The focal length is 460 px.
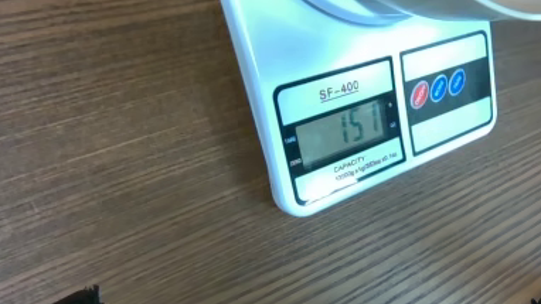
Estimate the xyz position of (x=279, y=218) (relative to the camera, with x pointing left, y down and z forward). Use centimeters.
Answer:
(-0.5, 3.2, 22.1)

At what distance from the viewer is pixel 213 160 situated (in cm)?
20.7

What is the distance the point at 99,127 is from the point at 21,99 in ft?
0.089

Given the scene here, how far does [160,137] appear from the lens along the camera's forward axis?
0.198 m

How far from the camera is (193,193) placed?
20.4 cm

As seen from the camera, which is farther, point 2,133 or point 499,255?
point 499,255

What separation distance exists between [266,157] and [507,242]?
0.640 feet

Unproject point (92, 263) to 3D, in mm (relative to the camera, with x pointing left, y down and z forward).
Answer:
(68, 44, 189)

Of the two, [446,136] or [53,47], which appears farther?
[446,136]

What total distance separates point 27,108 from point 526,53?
290mm

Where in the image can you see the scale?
(366, 113)

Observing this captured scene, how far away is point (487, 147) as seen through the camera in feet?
0.922

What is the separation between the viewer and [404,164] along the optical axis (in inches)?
9.14

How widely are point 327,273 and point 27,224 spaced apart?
134 millimetres

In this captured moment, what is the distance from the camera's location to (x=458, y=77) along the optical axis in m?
0.241

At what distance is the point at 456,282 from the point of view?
0.273 metres

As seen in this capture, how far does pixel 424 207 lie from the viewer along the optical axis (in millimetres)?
259

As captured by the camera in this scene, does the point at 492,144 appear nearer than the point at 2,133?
No
